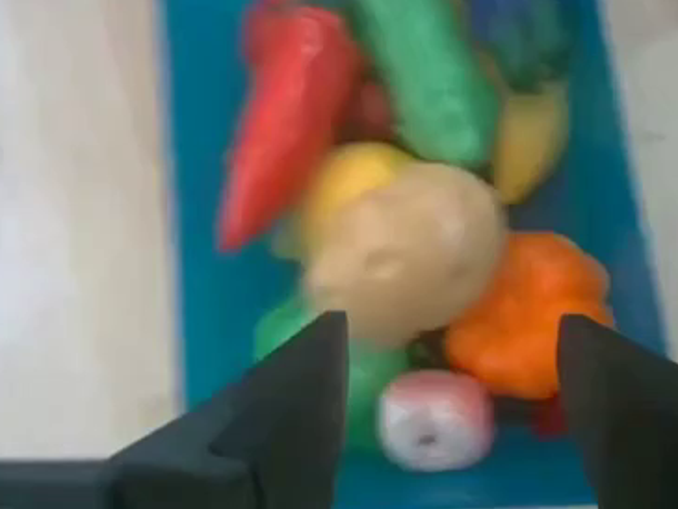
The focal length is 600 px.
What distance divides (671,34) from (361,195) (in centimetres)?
13.2

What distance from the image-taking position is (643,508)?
0.240 ft

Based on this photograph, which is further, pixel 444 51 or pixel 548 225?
pixel 548 225

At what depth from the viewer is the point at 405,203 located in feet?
0.502

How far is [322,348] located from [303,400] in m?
0.013

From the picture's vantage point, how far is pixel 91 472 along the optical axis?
41 millimetres

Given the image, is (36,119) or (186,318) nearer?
(186,318)

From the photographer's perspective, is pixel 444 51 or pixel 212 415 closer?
pixel 212 415

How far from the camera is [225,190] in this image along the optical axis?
190 mm

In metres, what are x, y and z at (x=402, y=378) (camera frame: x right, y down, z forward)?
(0.019, 0.036, 0.174)

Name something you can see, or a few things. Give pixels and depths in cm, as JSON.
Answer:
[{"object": "red pepper", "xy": [283, 99], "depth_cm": 17.2}, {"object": "tan potato", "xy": [400, 266], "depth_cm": 15.0}]

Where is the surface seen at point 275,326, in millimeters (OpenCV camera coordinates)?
(-18, 21, 178)

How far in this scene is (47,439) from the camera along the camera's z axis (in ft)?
0.854

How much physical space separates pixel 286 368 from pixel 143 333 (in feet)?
0.607

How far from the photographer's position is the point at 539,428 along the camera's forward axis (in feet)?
0.585

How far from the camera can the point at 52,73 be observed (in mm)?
283

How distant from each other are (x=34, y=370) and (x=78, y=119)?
0.364 ft

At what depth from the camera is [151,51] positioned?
26.8 centimetres
